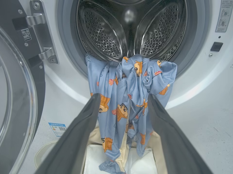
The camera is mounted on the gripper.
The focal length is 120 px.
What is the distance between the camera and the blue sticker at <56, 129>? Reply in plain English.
The camera is separated from the blue sticker at <56, 129> by 50.5 cm.
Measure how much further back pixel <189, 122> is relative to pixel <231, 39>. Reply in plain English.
Seen from the camera, pixel <189, 122> lies further off than pixel <231, 39> by about 16.5 cm.
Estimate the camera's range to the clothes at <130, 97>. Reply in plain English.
In camera coordinates, the clothes at <130, 97> has a depth of 31.5 cm.
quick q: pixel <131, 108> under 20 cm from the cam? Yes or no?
no
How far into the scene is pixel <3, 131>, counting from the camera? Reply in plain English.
The depth of pixel <3, 131> is 21.3 cm.
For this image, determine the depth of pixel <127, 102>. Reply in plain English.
The camera is separated from pixel <127, 102> by 32.8 cm.
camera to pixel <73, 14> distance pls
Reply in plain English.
The distance between the lens and pixel <73, 14> is 27.2 cm.
